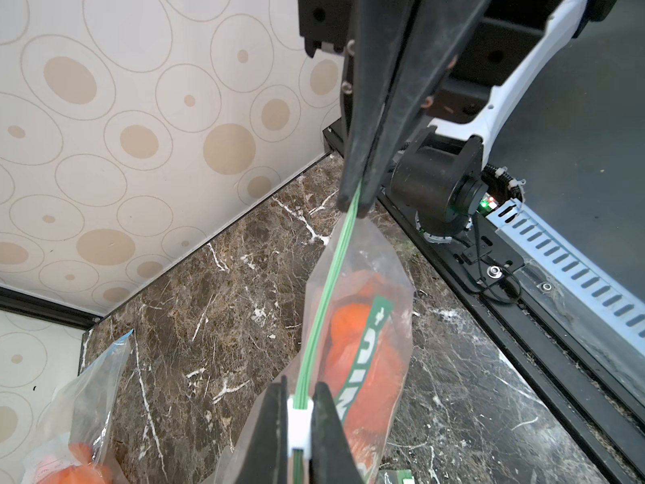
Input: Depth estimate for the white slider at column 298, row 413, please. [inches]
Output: About 3.2 in
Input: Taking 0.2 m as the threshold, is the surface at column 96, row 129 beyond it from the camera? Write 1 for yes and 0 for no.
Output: 1
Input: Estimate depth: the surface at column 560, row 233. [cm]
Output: About 35.3 cm
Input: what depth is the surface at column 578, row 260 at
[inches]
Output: About 13.2 in
